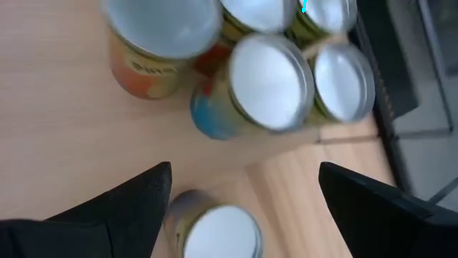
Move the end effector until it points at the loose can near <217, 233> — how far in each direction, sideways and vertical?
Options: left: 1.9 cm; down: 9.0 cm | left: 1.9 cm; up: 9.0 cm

left: 1.9 cm; down: 9.0 cm

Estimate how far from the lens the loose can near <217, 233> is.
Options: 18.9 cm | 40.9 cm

18.9 cm

